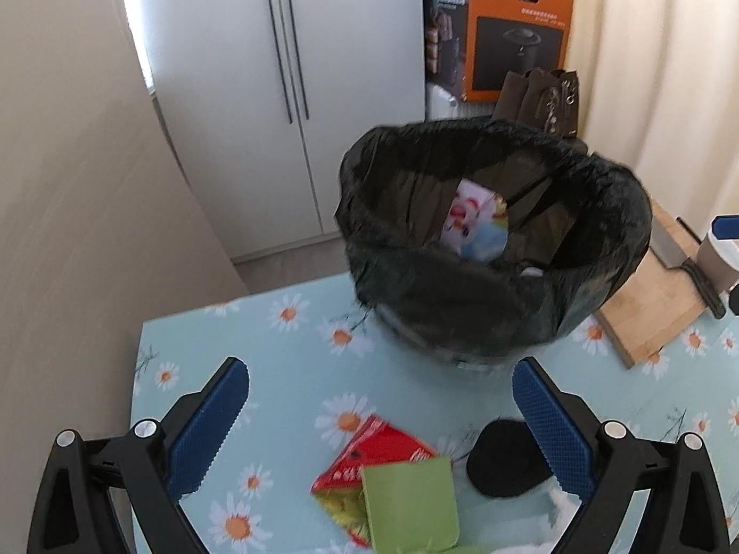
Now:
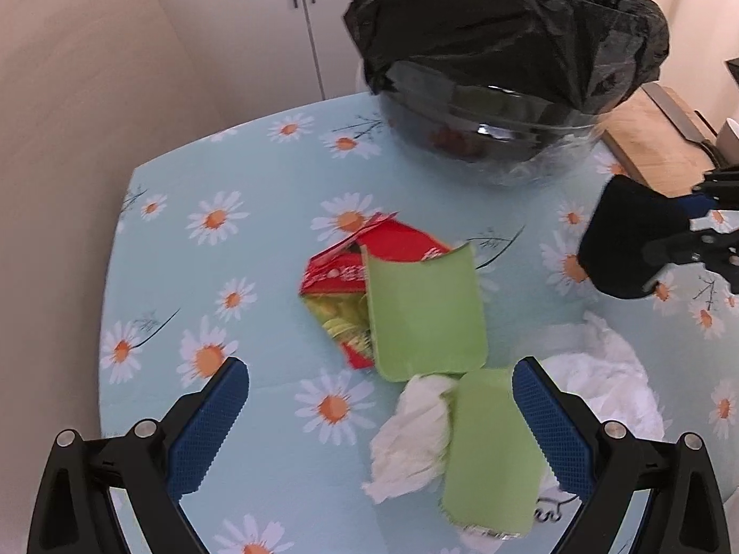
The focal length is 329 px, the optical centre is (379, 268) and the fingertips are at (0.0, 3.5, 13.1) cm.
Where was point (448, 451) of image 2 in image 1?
out of view
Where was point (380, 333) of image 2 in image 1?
[375, 520]
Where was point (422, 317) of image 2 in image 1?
[408, 510]
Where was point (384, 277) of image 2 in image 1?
[378, 476]
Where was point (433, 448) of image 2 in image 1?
out of view
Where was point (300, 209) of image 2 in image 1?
[303, 406]
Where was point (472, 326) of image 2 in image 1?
[447, 512]
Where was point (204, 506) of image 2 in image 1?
out of view
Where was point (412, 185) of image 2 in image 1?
[402, 387]
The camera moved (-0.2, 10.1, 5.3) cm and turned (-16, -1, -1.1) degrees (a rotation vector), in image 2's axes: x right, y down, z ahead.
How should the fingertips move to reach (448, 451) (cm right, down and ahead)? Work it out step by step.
Match in image 1: out of view, so can't triangulate
Depth ≈ 15.0 cm
Right of the camera ≈ 3.6 cm
Down from the camera ≈ 9.5 cm
Offset = (right, down, depth) - fingertips = (3.6, 9.5, 15.0) - (0.0, 3.5, 13.1) = (3.6, 6.0, 1.9) cm
Is that point where the fingertips would close? no
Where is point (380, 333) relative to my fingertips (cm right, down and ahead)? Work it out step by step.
Match in image 1: (375, 520)
Lens distortion: too large to triangulate
Depth ≈ 19.0 cm
Right of the camera = (x - centre x) · depth / focal length = (380 - 379) · 19.0 / 329 = 0.1 cm
Down from the camera = (y - centre y) · depth / focal length = (333 - 268) · 19.0 / 329 = 3.8 cm
Offset = (right, down, depth) - fingertips = (0.1, 3.8, 19.0) - (0.0, 3.5, 13.1) = (0.1, 0.3, 5.9) cm
Is that point where the fingertips would close? no
